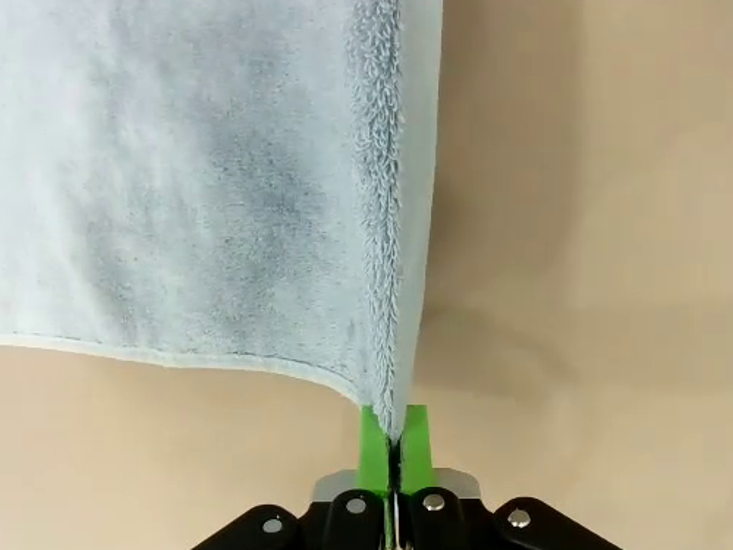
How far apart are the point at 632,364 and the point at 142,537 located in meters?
0.282

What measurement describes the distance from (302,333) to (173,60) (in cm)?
11.8

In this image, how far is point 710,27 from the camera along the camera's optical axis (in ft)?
0.459

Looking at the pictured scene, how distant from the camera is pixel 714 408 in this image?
178 millimetres

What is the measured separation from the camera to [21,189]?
21.5cm

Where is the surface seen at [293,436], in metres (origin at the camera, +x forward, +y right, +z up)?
(0.222, -0.032, -0.070)

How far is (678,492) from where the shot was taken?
0.192m

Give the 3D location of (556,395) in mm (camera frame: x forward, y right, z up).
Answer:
(191, 73, -46)

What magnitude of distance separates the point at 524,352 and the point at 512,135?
0.079 m

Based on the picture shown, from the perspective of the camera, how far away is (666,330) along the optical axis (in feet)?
0.573

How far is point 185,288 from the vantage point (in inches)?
8.30

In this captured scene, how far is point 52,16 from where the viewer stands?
0.612 feet

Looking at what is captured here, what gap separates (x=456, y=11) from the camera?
159 millimetres

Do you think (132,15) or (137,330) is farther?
(137,330)

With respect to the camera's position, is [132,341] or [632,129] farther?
[132,341]

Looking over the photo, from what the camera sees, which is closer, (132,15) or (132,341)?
(132,15)

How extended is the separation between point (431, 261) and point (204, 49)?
0.115 m

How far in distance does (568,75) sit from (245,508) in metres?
0.238

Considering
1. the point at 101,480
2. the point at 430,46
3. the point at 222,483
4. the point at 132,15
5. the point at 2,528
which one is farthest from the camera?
the point at 2,528

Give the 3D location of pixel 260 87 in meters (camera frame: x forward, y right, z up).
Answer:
(0.180, -0.038, 0.067)

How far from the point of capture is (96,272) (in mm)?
219

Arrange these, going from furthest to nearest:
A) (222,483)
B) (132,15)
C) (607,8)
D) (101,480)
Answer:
(101,480) > (222,483) > (132,15) > (607,8)

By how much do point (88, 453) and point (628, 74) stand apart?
0.314 meters
